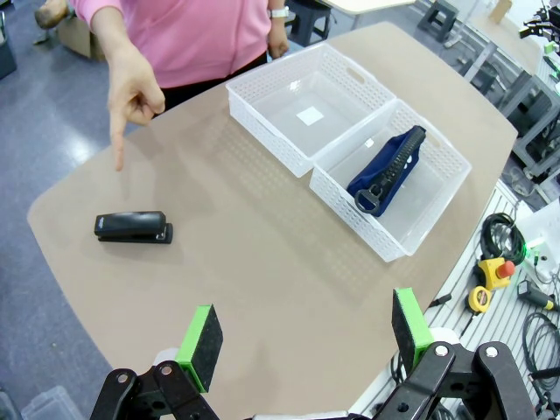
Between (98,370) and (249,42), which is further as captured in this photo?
(98,370)

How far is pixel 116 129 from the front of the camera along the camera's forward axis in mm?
400

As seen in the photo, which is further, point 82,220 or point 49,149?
point 49,149

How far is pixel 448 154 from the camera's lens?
1.956 ft

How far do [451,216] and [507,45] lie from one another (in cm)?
207.8

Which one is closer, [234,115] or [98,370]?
[234,115]

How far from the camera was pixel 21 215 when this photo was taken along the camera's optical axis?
128.6 centimetres

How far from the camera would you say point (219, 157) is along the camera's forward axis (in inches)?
21.63

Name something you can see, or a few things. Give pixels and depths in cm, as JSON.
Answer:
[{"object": "black stapler", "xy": [134, 227], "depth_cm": 41.7}]

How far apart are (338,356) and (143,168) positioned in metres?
0.442

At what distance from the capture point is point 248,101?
0.603 metres

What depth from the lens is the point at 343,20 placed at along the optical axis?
2473mm

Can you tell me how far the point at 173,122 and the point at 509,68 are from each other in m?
4.414

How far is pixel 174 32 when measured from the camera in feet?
1.904

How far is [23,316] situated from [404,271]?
160.7cm

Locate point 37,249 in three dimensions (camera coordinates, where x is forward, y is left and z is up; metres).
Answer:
(1.246, 1.216, -0.172)

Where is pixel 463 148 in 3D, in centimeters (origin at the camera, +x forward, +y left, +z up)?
(70.6, -46.1, 17.0)

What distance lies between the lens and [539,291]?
0.680m
